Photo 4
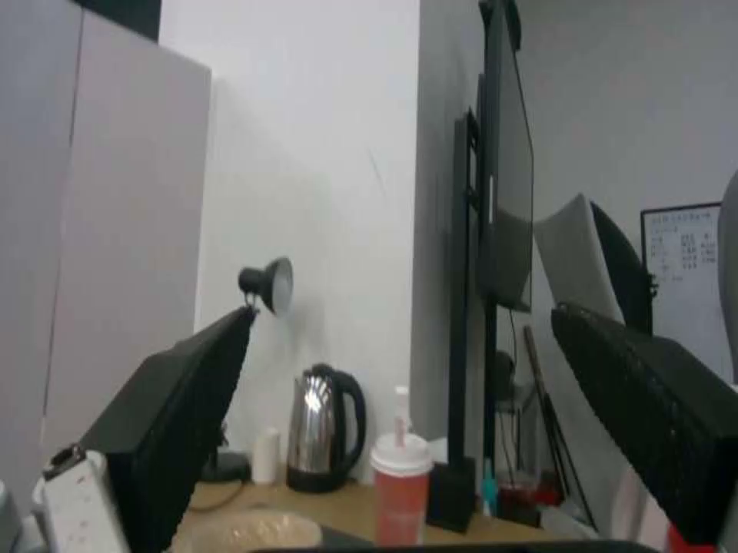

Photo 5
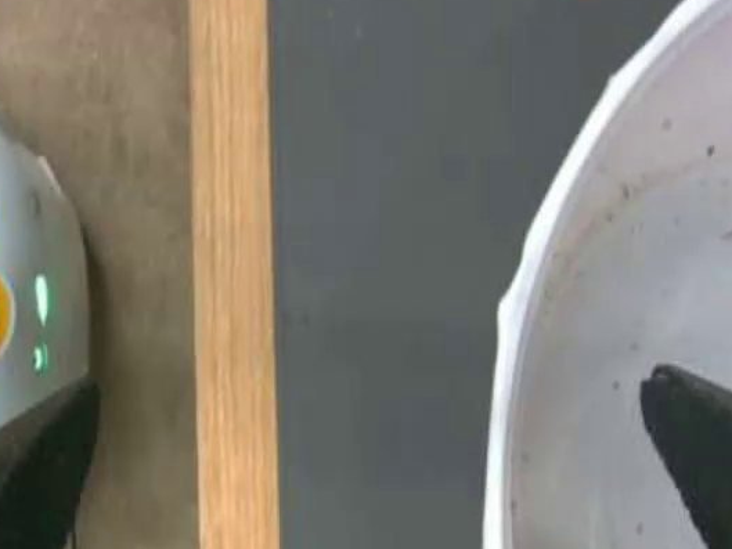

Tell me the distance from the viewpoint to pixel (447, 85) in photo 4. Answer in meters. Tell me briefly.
Maybe 1.24 metres.

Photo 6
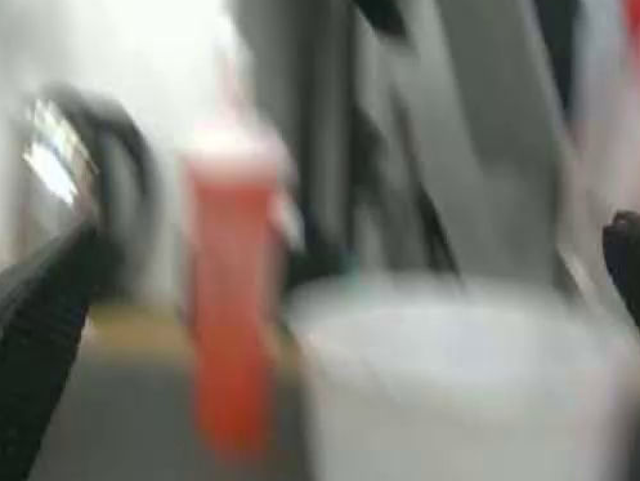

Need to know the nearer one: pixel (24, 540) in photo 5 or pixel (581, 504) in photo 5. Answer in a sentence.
Pixel (24, 540) in photo 5 is nearer the lens.

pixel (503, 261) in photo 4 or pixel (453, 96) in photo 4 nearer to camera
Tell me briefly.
Pixel (503, 261) in photo 4.

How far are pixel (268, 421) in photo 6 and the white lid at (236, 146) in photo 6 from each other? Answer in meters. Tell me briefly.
Around 0.16 metres, point to point.

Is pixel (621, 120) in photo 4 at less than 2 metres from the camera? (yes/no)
No.

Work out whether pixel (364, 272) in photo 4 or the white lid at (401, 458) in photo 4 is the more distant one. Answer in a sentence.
Pixel (364, 272) in photo 4 is farther.

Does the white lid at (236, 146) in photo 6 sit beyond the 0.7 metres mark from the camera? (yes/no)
No.

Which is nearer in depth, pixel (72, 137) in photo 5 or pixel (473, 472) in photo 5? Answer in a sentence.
Pixel (473, 472) in photo 5 is the nearer one.

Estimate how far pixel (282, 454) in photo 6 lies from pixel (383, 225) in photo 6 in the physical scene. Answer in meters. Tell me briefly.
About 1.66 metres.

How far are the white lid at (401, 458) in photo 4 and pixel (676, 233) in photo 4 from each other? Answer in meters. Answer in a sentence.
It's about 2.72 metres.

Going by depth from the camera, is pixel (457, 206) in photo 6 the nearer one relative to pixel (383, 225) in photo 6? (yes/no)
No.

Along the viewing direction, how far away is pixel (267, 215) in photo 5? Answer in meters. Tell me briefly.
Roughly 0.27 metres from the viewpoint.

